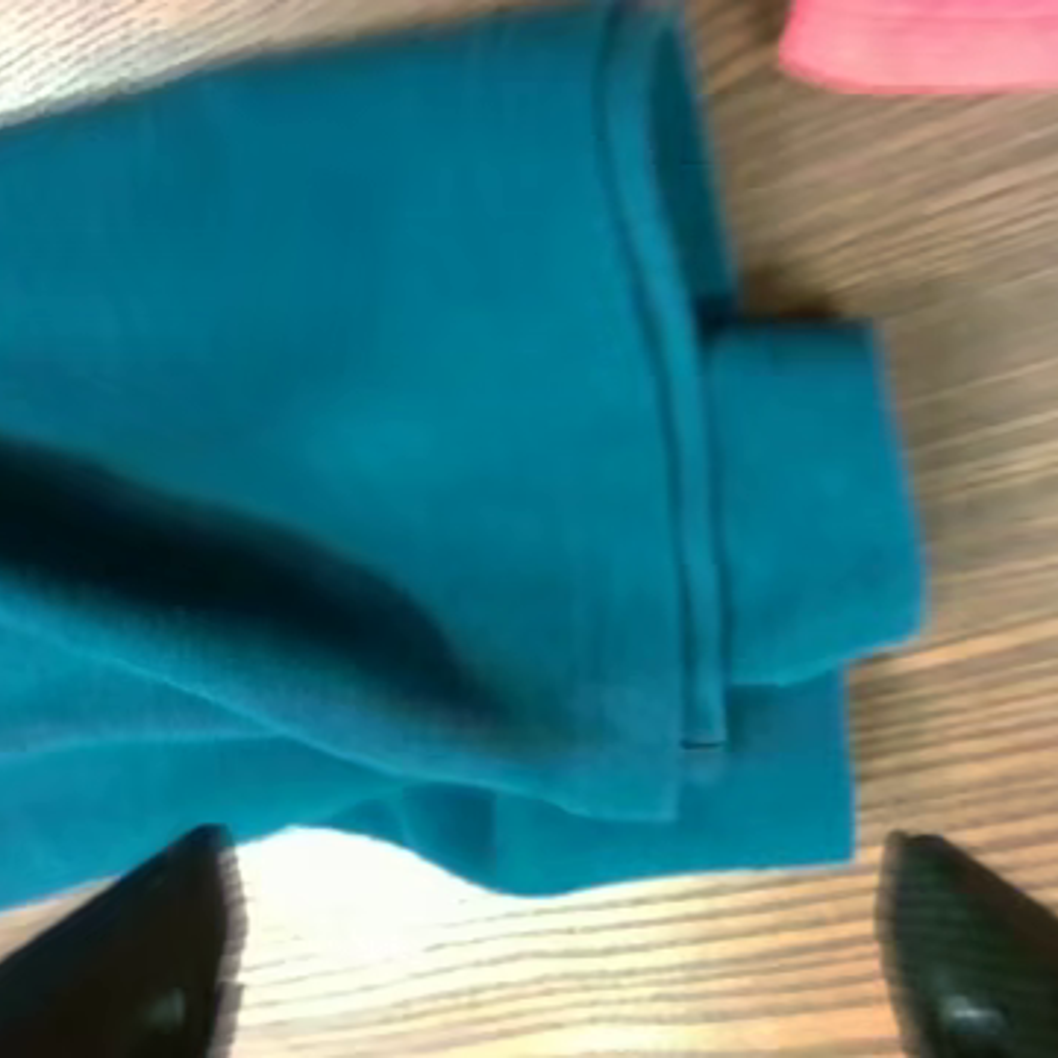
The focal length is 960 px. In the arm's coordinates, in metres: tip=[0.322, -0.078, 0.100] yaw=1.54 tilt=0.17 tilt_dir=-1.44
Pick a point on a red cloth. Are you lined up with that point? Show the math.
Red cloth: pixel (868, 45)
Spot straight below the gripper: (668, 502)
Error right in the picture ≈ 0.027 m
Error up in the picture ≈ 0.076 m
Picture right, in the arm's axes = (cos(yaw), sin(yaw)) = (cos(1.54), sin(1.54)) = (0.031, 1.000)
Picture up, in the arm's axes = (-sin(yaw), cos(yaw)) = (-1.000, 0.031)
Move = error right × picture right + error up × picture up = 0.027 × (0.031, 1.000) + 0.076 × (-1.000, 0.031) = (-0.075, 0.029) m
Target = tip + move = (0.322, -0.078) + (-0.075, 0.029) = (0.247, -0.049) m
Length of the move = √((-0.075)² + 0.029²) = 0.080 m
Lined up (within 0.02 m)? 0.080 ≥ 0.02, so no
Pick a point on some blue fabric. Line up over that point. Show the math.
Blue fabric: pixel (260, 489)
Spot straight below the gripper: (668, 502)
Error right in the picture ≈ -0.086 m
Error up in the picture ≈ -0.008 m
Picture right, in the arm's axes = (cos(yaw), sin(yaw)) = (cos(1.54), sin(1.54)) = (0.031, 1.000)
Picture up, in the arm's axes = (-sin(yaw), cos(yaw)) = (-1.000, 0.031)
Move = error right × picture right + error up × picture up = -0.086 × (0.031, 1.000) + (-0.008) × (-1.000, 0.031) = (0.005, -0.086) m
Target = tip + move = (0.322, -0.078) + (0.005, -0.086) = (0.327, -0.164) m
Length of the move = √(0.005² + (-0.086)²) = 0.086 m
Lined up already (within 0.02 m)? 0.086 ≥ 0.02, so no
